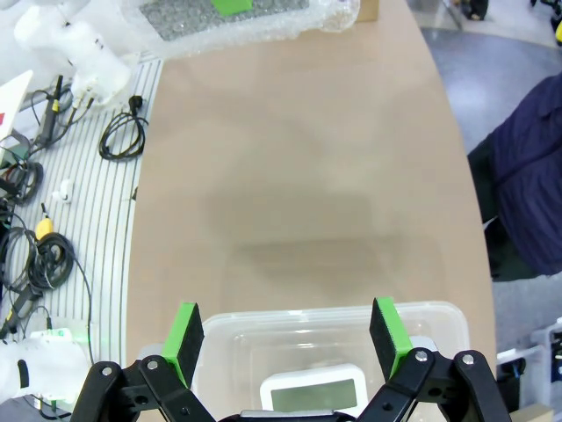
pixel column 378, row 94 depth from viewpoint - 55.1 centimeters
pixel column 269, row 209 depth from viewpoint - 50.8 centimeters
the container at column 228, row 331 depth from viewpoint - 39.6 centimeters
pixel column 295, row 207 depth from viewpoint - 50.3 centimeters
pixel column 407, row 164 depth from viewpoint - 50.0 centimeters
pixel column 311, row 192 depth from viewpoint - 50.8 centimeters
